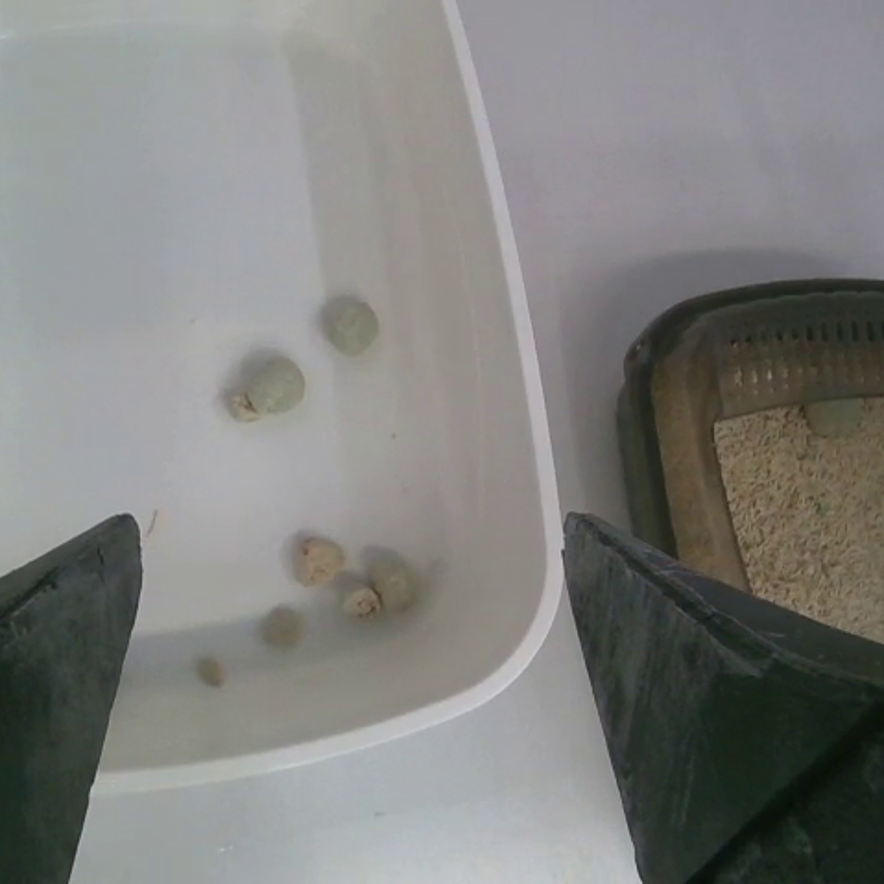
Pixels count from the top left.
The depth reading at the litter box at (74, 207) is 17.0 in.
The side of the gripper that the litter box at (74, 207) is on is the left.
